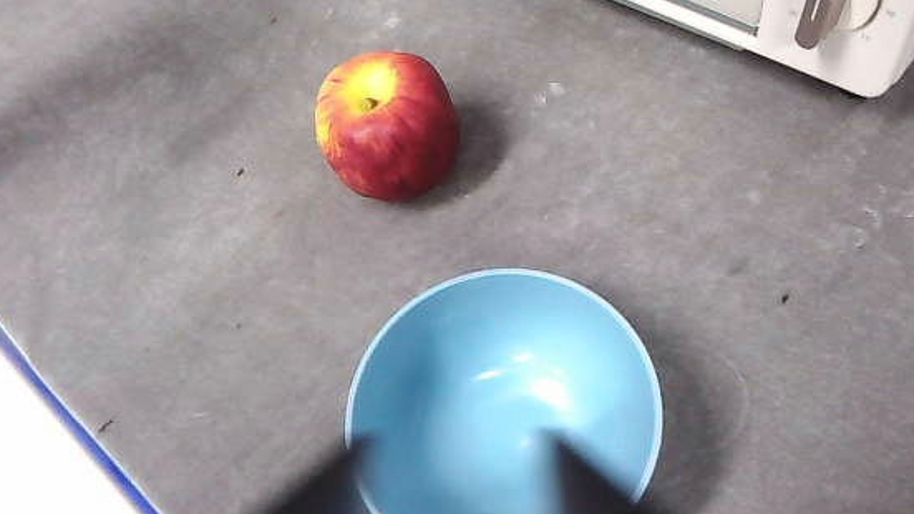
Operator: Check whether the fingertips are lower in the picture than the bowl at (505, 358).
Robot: Yes.
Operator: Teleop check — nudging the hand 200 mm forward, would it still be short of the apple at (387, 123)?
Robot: Yes.
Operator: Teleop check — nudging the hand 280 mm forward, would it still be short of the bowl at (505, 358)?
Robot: No.
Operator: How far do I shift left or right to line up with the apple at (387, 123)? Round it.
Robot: For the apple at (387, 123): 3 cm left.
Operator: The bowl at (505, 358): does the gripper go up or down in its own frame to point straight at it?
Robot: It's down in the gripper's frame.
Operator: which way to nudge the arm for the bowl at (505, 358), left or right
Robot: right
